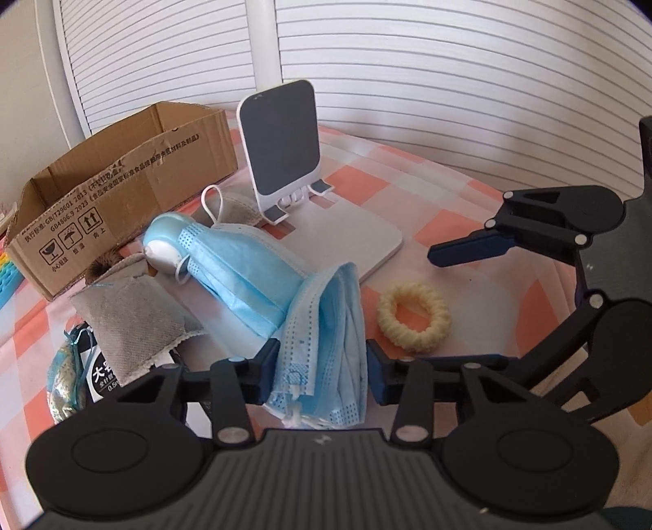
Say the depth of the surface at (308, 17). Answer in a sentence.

The surface at (308, 17) lies at roughly 13.1 inches from the camera.

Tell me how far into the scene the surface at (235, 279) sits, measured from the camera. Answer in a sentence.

Seen from the camera, the surface at (235, 279) lies at a depth of 6.8 inches.

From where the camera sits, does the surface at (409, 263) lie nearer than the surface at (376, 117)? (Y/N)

Y

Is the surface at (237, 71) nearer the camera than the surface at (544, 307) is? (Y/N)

N

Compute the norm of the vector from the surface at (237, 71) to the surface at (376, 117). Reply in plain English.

Straight-line distance, the surface at (237, 71) to the surface at (376, 117): 11.1 inches.

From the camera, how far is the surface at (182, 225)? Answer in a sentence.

The surface at (182, 225) sits 7.9 inches from the camera.

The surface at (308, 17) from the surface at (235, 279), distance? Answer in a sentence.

The estimated distance from the surface at (235, 279) to the surface at (308, 17) is 16.5 inches.

